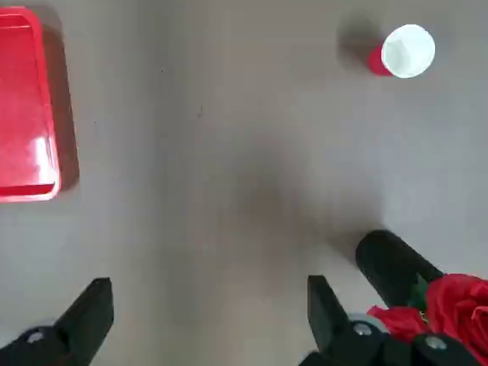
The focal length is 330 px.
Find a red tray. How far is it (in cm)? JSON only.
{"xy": [6, 150], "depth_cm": 61.0}
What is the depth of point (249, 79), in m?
0.580
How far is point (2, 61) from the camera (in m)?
0.586
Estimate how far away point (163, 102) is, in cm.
59.1
